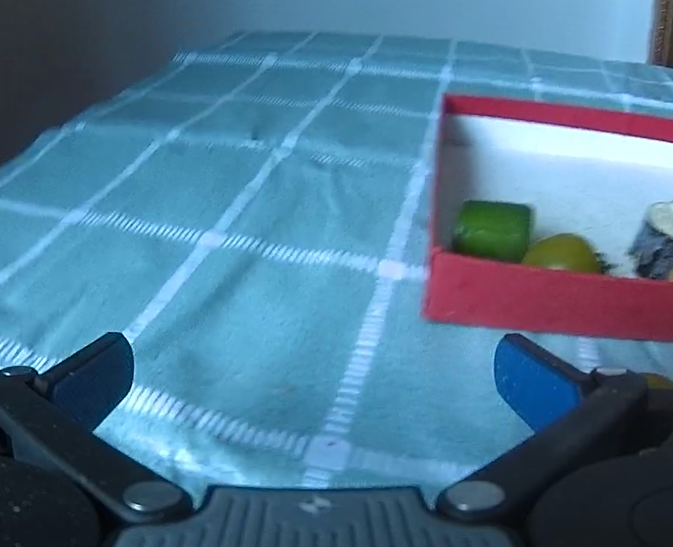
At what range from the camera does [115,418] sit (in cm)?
17.8

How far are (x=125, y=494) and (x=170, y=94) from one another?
18.05 inches

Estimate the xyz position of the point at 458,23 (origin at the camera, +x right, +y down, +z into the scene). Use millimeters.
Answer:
(200, -395, 801)

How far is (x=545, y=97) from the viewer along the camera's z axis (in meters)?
0.464

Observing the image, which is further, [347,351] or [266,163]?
[266,163]

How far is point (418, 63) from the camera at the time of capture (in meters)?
0.513

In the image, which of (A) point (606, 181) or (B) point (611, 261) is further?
(A) point (606, 181)

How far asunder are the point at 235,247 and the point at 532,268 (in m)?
0.142

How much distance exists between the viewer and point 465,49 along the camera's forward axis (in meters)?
0.601

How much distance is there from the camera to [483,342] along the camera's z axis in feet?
0.701

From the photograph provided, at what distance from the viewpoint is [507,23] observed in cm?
80.0

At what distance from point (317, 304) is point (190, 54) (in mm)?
448

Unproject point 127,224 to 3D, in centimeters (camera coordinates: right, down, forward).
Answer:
(-11.3, -2.5, 28.3)

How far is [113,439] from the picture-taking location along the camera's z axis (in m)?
0.172

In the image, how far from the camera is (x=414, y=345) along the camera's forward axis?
21.4 centimetres

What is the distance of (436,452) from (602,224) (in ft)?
0.577

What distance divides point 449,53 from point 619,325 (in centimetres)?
47.0

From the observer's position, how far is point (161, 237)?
27.2cm

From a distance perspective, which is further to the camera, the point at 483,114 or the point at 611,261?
the point at 483,114

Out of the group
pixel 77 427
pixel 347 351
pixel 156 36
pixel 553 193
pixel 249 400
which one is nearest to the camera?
pixel 77 427

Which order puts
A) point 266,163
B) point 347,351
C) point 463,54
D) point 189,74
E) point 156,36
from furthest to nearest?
point 156,36 > point 463,54 > point 189,74 > point 266,163 > point 347,351

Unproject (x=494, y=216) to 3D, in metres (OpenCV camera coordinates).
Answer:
(0.067, -0.023, 0.226)

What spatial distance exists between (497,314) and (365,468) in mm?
84
